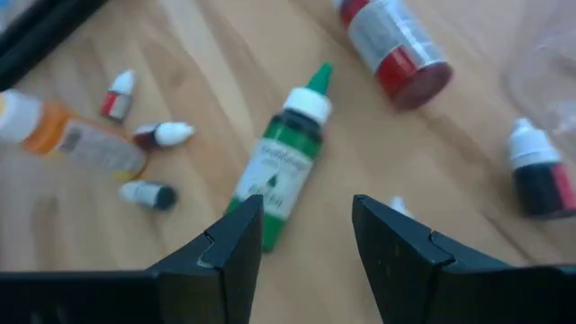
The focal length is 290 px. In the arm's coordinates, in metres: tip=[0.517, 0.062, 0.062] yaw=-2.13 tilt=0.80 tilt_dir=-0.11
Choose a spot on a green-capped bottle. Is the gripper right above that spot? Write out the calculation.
Green-capped bottle: pixel (279, 167)
Spot straight below the gripper: (353, 229)
Error right in the image ≈ -0.034 m
Error up in the image ≈ 0.034 m
Image right, in the arm's axes = (cos(yaw), sin(yaw)) = (cos(-2.13), sin(-2.13)) = (-0.531, -0.848)
Image up, in the arm's axes = (-sin(yaw), cos(yaw)) = (0.848, -0.531)
Move = error right · image right + error up · image up = -0.034 · (-0.531, -0.848) + 0.034 · (0.848, -0.531) = (0.047, 0.011) m
New position = tip + move = (0.517, 0.062) + (0.047, 0.011) = (0.564, 0.073) m
Distance to move = √(0.047² + 0.011²) = 0.048 m
Lined up (within 0.02 m)? 0.048 ≥ 0.02, so no
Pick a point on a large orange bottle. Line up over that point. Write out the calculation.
Large orange bottle: pixel (52, 133)
Spot straight below the gripper: (353, 229)
Error right in the image ≈ -0.159 m
Error up in the image ≈ 0.056 m
Image right, in the arm's axes = (cos(yaw), sin(yaw)) = (cos(-2.13), sin(-2.13)) = (-0.531, -0.848)
Image up, in the arm's axes = (-sin(yaw), cos(yaw)) = (0.848, -0.531)
Move = error right · image right + error up · image up = -0.159 · (-0.531, -0.848) + 0.056 · (0.848, -0.531) = (0.132, 0.105) m
New position = tip + move = (0.517, 0.062) + (0.132, 0.105) = (0.649, 0.167) m
Distance to move = √(0.132² + 0.105²) = 0.169 m
Lined up to begin with (within 0.02 m)? 0.169 ≥ 0.02, so no
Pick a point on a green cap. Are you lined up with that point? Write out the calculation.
Green cap: pixel (319, 84)
Spot straight below the gripper: (353, 229)
Error right in the image ≈ -0.013 m
Error up in the image ≈ 0.092 m
Image right, in the arm's axes = (cos(yaw), sin(yaw)) = (cos(-2.13), sin(-2.13)) = (-0.531, -0.848)
Image up, in the arm's axes = (-sin(yaw), cos(yaw)) = (0.848, -0.531)
Move = error right · image right + error up · image up = -0.013 · (-0.531, -0.848) + 0.092 · (0.848, -0.531) = (0.085, -0.038) m
New position = tip + move = (0.517, 0.062) + (0.085, -0.038) = (0.602, 0.024) m
Distance to move = √(0.085² + (-0.038)²) = 0.093 m
Lined up (within 0.02 m)? 0.093 ≥ 0.02, so no
